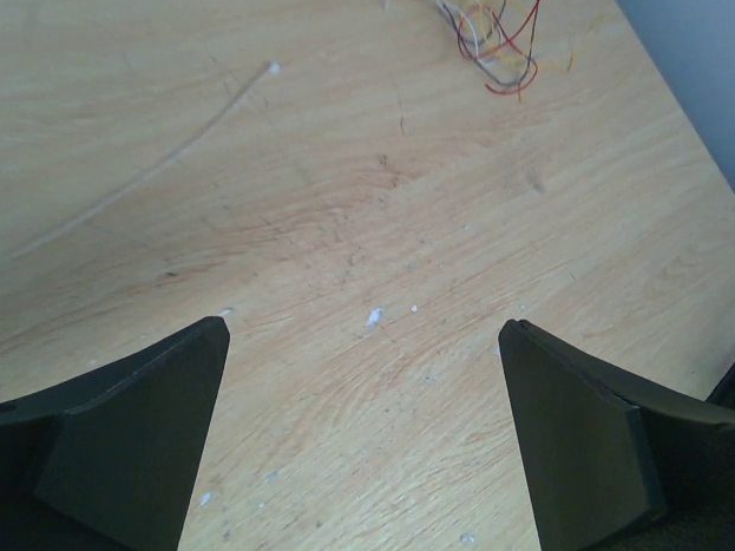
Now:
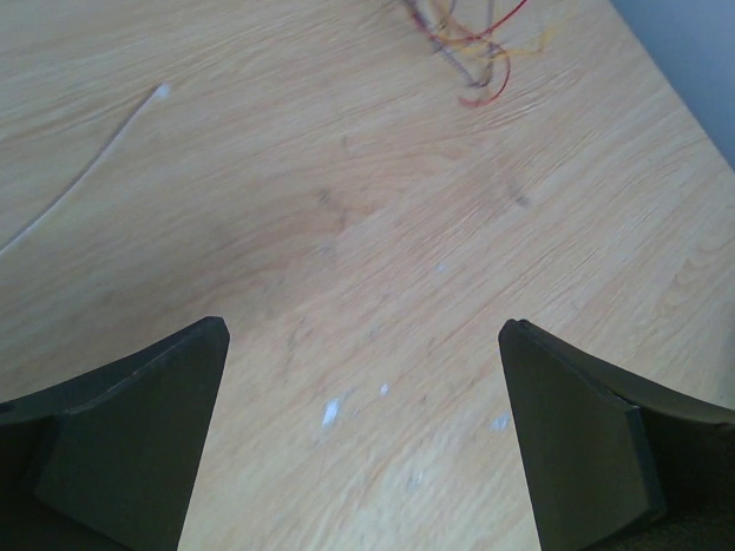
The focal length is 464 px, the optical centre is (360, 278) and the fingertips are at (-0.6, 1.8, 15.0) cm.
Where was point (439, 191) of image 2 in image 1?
[471, 169]
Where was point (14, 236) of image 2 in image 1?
[167, 157]
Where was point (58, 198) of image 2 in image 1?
[198, 135]
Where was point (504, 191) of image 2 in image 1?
[524, 177]
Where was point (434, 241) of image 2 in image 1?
[464, 206]
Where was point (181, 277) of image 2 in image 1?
[276, 203]
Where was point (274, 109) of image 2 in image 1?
[352, 90]
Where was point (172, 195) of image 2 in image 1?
[275, 143]
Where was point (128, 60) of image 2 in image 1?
[251, 43]
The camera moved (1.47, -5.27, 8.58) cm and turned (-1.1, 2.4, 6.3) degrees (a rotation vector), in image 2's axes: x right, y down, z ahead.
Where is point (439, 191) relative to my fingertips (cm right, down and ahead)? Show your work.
Same point in image 1: (471, 169)
Lens distortion: small
Without the rotation = (471, 169) rotated by (1.1, -2.4, -6.3) degrees = (438, 150)
Parallax in y = 150 − 191 = -41 px
Pixels from centre = 150 − 278 = -128 px
Depth = (focal length × move down − pixels from centre × move ahead) ÷ parallax = (464 × (-5.27) − (-128) × 8.58) ÷ (-41) = (-2445.28 − (-1098.24)) ÷ (-41) = -1347.04 ÷ (-41) = 32.9 cm
Right of the camera = (x − centre x) × depth ÷ focal length = (439 − 360) × 32.9 ÷ 464 = 5.6 cm
Down from the camera = (y − centre y) × depth ÷ focal length = (191 − 278) × 32.9 ÷ 464 = -6.2 cm
From the fingertips = (right, down, depth) − fingertips = (5.6, -6.2, 32.9) − (-0.6, 1.8, 15.0) = (6.2, -8.0, 17.9) cm
Is that point where the fingertips would close? no
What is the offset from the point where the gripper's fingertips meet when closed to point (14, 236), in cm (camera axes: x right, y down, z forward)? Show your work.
Same point in image 1: (167, 157)
Lens distortion: small
Without the rotation = (167, 157) rotated by (1.1, -2.4, -6.3) degrees = (130, 169)
Parallax in x = 130 − 14 = 116 px
Pixels from centre = 130 − 360 = -230 px
Depth = (focal length × move right − pixels from centre × move ahead) ÷ parallax = (464 × 1.47 − (-230) × 8.58) ÷ 116 = (682.08 − (-1973.4)) ÷ 116 = 2655.48 ÷ 116 = 22.9 cm
Right of the camera ≈ -17.4 cm
Down from the camera ≈ -2.1 cm
From the fingertips = (right, down, depth) − fingertips = (-17.4, -2.1, 22.9) − (-0.6, 1.8, 15.0) = (-16.8, -3.9, 7.9) cm
Is that point where the fingertips would close? no
